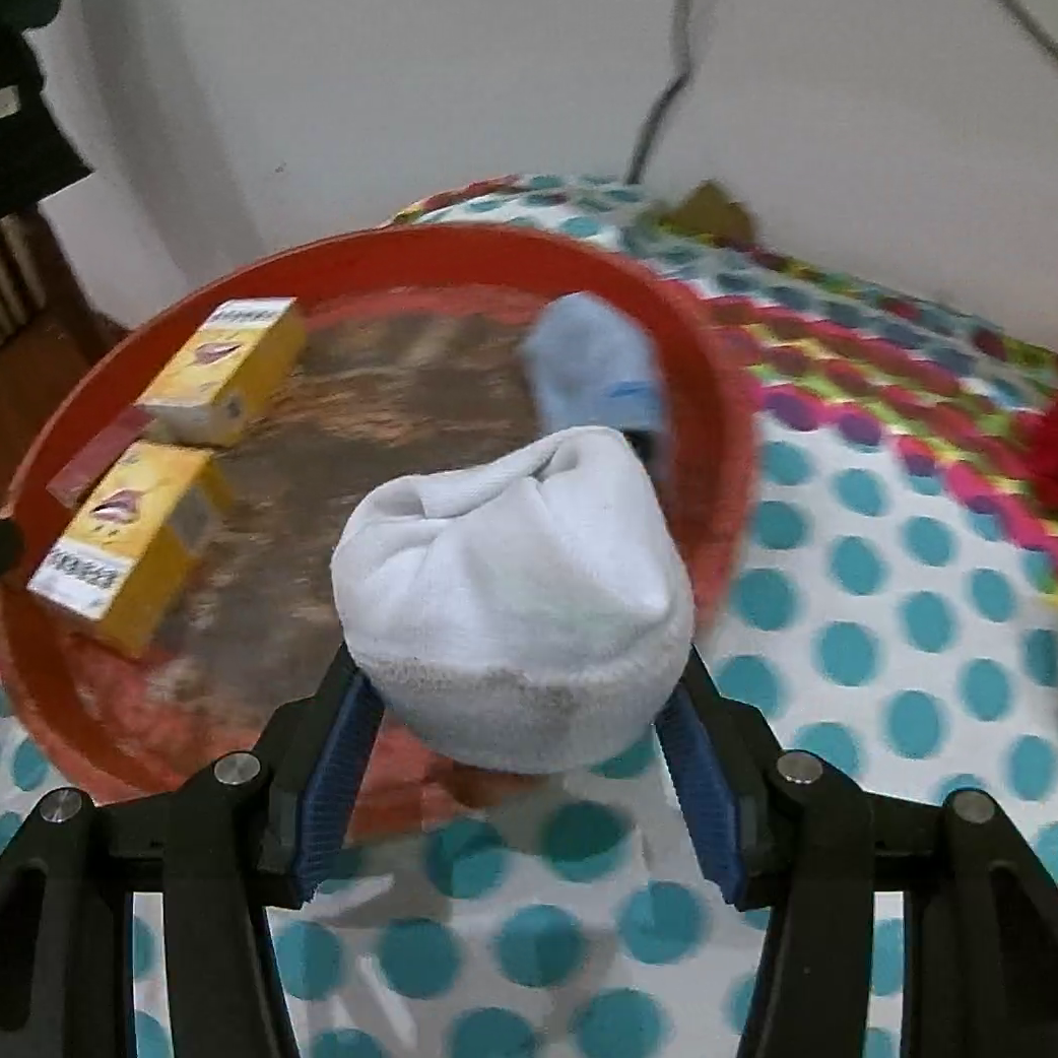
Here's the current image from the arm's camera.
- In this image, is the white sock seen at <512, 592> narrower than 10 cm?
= yes
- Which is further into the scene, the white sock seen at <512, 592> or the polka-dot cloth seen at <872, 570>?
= polka-dot cloth
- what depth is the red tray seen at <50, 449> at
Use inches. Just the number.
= 9.6
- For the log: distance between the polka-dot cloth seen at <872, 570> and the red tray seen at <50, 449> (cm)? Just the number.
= 36.1
